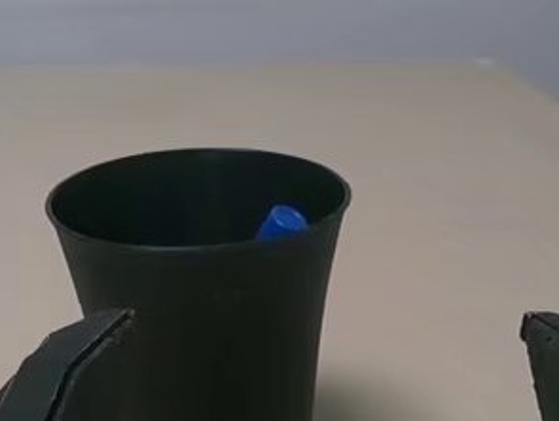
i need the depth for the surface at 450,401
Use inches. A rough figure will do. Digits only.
12
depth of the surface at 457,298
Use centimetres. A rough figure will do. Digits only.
40
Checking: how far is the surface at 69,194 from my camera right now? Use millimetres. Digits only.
217
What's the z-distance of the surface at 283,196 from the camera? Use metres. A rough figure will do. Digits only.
0.24
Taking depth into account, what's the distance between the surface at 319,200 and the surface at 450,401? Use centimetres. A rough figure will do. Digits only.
13
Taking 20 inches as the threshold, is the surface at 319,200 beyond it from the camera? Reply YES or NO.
NO.
